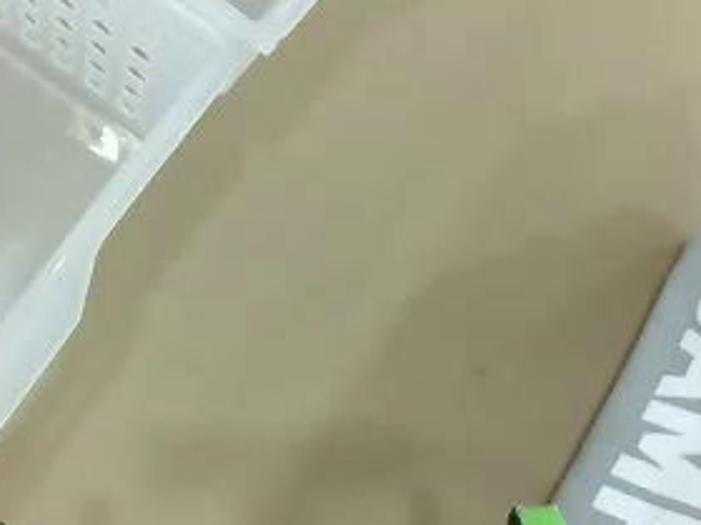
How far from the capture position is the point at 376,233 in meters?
0.278

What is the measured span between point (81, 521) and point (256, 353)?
7.0 cm

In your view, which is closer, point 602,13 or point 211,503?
point 211,503

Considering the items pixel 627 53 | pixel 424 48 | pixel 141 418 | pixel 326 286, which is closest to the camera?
pixel 141 418

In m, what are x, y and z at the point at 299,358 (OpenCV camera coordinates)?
(-0.015, 0.028, 0.265)

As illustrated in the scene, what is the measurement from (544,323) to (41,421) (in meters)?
0.158

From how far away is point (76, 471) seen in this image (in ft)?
0.797

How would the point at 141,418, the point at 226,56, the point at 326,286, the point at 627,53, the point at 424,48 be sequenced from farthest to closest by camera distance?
1. the point at 627,53
2. the point at 424,48
3. the point at 326,286
4. the point at 141,418
5. the point at 226,56

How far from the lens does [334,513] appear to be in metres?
0.261

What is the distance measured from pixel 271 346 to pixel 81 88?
0.309 ft

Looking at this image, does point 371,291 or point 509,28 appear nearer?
point 371,291

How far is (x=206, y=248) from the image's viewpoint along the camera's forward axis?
26.3 cm

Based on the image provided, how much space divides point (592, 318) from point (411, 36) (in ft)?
0.360

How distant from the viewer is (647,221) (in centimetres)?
30.5

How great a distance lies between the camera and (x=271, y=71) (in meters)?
0.278

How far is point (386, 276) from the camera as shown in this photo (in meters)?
0.276

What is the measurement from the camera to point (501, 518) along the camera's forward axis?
10.79 inches

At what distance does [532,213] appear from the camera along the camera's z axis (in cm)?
29.3

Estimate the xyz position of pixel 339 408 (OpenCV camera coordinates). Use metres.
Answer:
(-0.003, 0.043, 0.266)

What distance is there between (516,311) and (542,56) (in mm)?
89

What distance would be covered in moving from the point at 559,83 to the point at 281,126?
100 millimetres

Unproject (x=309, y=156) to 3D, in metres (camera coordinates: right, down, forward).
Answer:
(-0.012, -0.033, 0.276)

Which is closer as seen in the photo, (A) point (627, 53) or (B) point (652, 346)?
(B) point (652, 346)
